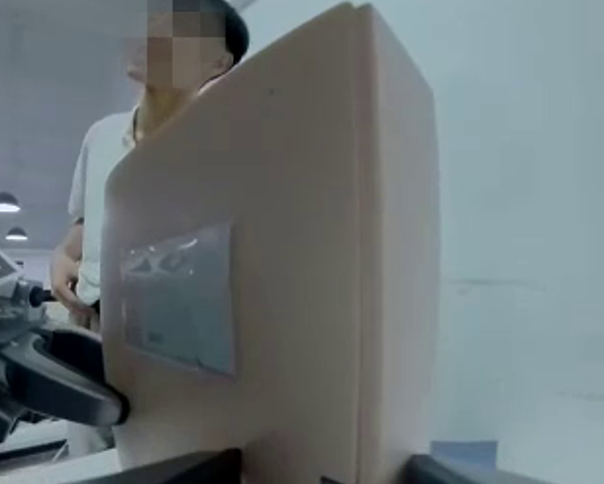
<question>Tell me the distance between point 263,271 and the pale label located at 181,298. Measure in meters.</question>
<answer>0.044 m</answer>
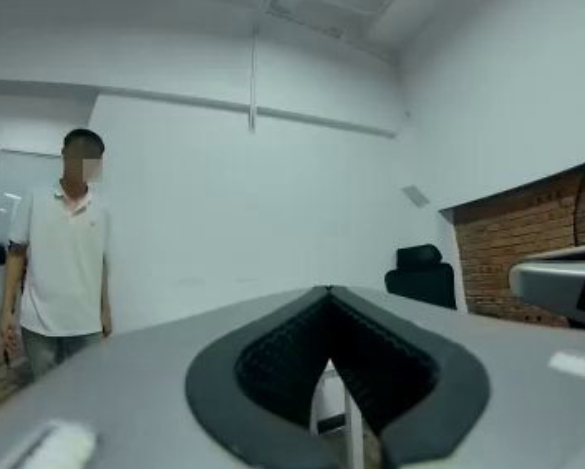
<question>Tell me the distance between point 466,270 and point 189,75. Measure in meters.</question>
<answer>2.502 m</answer>
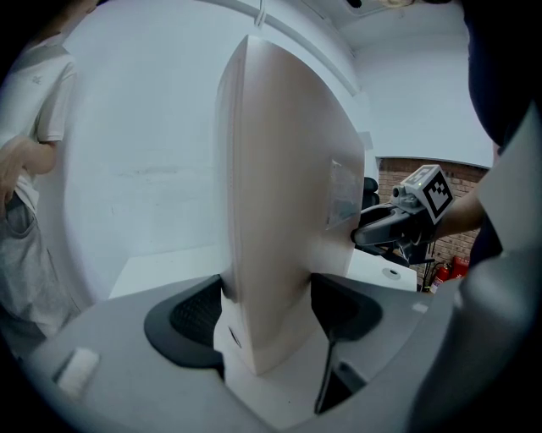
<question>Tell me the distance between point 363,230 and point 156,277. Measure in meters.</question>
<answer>0.486 m</answer>
